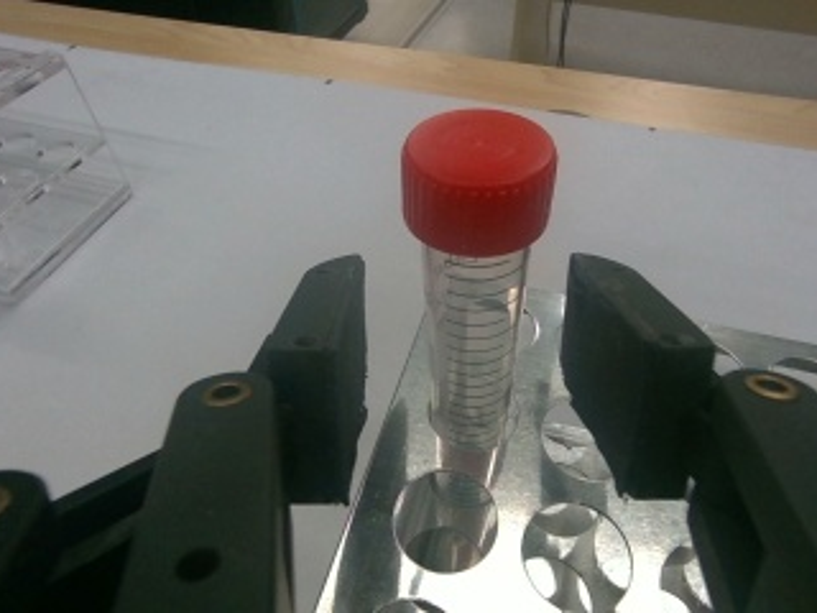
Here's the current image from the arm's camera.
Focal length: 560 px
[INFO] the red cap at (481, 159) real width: 1.9 centimetres.
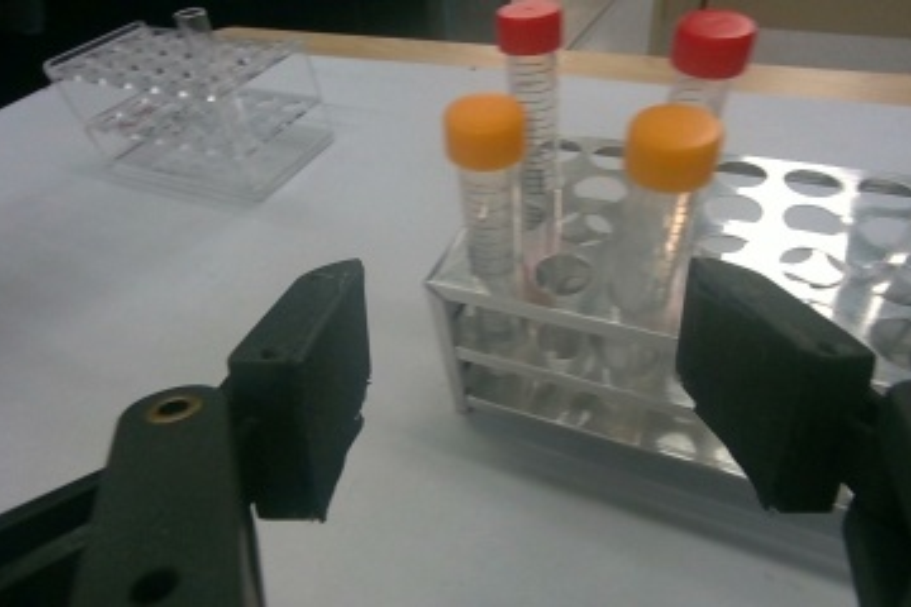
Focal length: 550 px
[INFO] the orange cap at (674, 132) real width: 2.0 centimetres.
